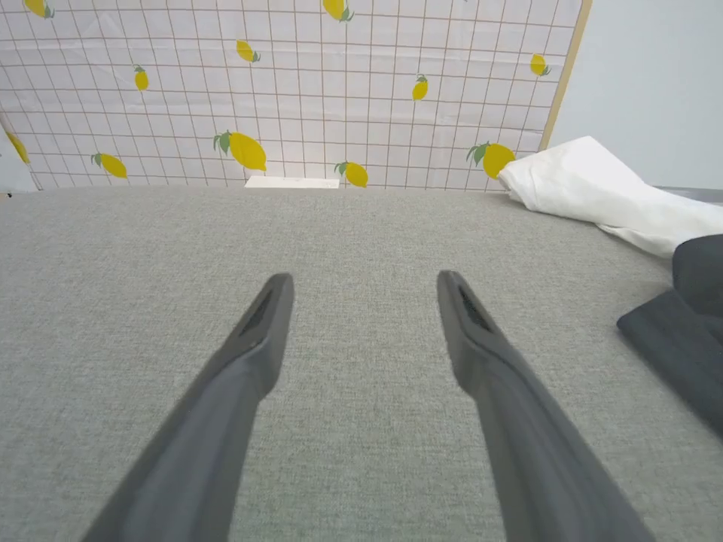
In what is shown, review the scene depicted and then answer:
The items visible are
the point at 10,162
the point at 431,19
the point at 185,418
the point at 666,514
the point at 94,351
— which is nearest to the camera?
the point at 185,418

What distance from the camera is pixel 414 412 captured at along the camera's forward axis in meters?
0.174

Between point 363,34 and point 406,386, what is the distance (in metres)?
0.724

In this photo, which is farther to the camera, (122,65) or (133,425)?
(122,65)

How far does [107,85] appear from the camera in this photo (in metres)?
0.745

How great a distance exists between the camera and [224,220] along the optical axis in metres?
0.310

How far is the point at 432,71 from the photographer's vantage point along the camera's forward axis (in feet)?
2.407

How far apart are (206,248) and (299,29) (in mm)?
612

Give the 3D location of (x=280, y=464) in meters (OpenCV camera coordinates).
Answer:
(-0.034, 0.081, 0.154)

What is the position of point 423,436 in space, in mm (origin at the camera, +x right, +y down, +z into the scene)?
(27, 73, 166)

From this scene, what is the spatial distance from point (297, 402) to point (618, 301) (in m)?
0.210

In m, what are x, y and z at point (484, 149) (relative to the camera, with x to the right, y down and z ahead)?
(0.279, -0.278, 0.833)

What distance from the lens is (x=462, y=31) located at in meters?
0.689

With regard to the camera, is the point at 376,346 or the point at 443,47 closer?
the point at 376,346

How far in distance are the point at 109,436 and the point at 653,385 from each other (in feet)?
0.866

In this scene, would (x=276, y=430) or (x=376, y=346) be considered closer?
(x=276, y=430)

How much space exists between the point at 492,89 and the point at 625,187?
21.27 inches

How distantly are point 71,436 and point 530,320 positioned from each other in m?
0.243

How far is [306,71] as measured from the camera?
2.409 feet

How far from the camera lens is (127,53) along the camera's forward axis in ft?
2.321

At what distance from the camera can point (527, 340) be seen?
8.23 inches

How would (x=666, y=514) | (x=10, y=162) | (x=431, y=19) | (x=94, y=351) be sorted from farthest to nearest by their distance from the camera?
(x=10, y=162), (x=431, y=19), (x=94, y=351), (x=666, y=514)

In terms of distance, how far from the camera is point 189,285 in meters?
0.237
